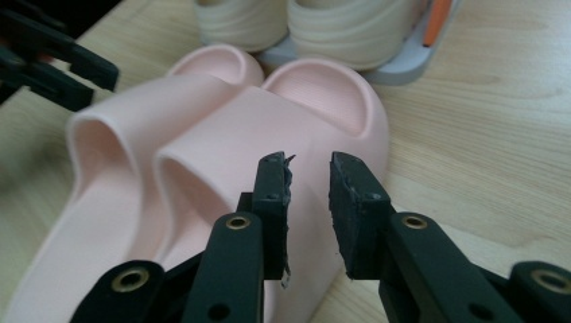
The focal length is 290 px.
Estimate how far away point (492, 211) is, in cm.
15.6
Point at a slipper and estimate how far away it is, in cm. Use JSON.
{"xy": [352, 31], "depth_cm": 19.0}
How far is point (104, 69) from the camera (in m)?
0.245
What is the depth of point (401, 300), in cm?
6.8
